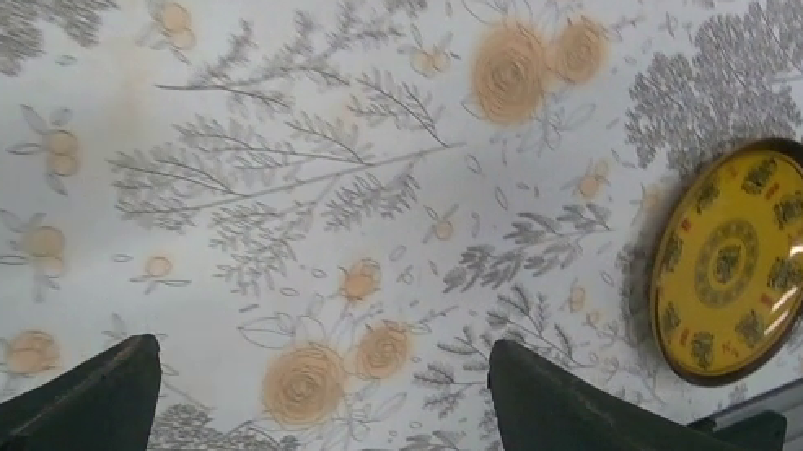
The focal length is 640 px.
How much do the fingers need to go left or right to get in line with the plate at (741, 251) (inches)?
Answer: right: 10 inches
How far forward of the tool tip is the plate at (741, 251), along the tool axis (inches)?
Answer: 7 inches
